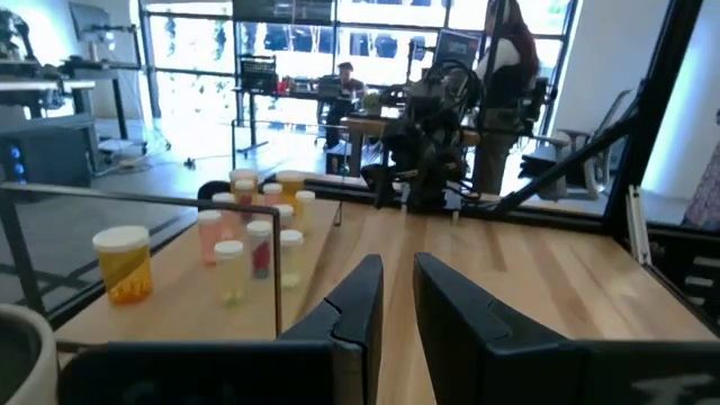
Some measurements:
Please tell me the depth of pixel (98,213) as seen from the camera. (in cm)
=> 260 cm.
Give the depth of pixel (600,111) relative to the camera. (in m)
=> 3.54 m.
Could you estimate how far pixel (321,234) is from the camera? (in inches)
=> 21 in.
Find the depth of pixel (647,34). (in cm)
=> 337 cm.
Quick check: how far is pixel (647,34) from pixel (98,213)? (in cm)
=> 492 cm.
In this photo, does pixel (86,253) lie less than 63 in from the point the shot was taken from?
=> No.
